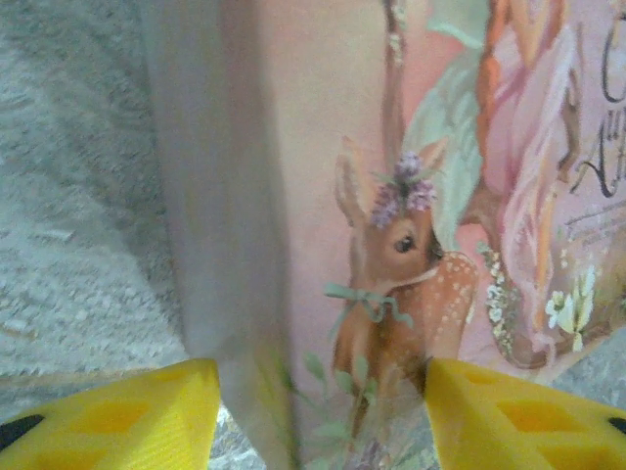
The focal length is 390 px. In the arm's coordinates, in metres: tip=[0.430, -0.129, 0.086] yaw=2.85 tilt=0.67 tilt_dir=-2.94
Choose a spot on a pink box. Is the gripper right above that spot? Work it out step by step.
Pink box: pixel (394, 171)
Spot straight below the gripper: (323, 380)
Error right in the image ≈ 0.005 m
Error up in the image ≈ 0.050 m
Image right, in the arm's axes = (cos(yaw), sin(yaw)) = (cos(2.85), sin(2.85)) = (-0.958, 0.287)
Image up, in the arm's axes = (-sin(yaw), cos(yaw)) = (-0.287, -0.958)
Move = error right × image right + error up × image up = 0.005 × (-0.958, 0.287) + 0.050 × (-0.287, -0.958) = (-0.019, -0.046) m
New position = tip + move = (0.430, -0.129) + (-0.019, -0.046) = (0.411, -0.175) m
Distance to move = √((-0.019)² + (-0.046)²) = 0.050 m
Lined up (within 0.02 m)? 0.050 ≥ 0.02, so no
